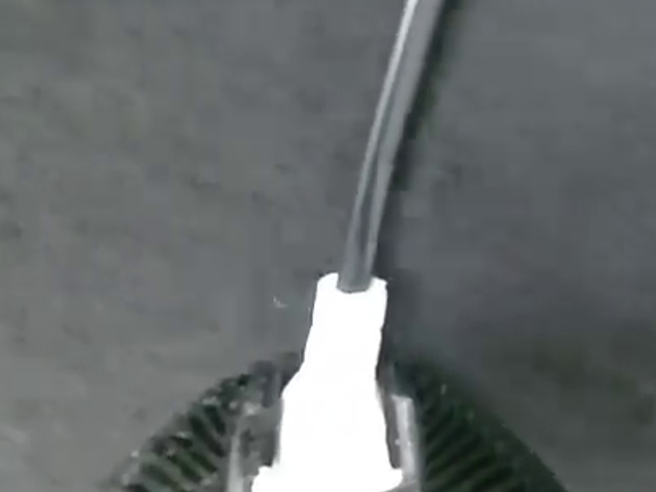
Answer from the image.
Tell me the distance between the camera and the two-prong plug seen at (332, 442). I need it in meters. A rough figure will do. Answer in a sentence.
From where the picture was taken, the two-prong plug seen at (332, 442) is about 0.12 m away.

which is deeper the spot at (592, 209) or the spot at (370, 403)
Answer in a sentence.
Between the spot at (592, 209) and the spot at (370, 403), the more distant from the lens is the spot at (370, 403).

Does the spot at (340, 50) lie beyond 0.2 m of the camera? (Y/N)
N

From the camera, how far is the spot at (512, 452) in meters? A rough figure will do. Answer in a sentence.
The estimated depth of the spot at (512, 452) from the camera is 0.10 m.

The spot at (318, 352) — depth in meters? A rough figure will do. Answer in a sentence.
The range from the camera to the spot at (318, 352) is 0.11 m.

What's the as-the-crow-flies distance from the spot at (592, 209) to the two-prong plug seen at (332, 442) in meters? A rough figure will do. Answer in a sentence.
The estimated distance from the two-prong plug seen at (332, 442) to the spot at (592, 209) is 0.06 m.

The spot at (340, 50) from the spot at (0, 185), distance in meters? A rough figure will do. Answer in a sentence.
Between the spot at (340, 50) and the spot at (0, 185), the distance is 0.06 m.

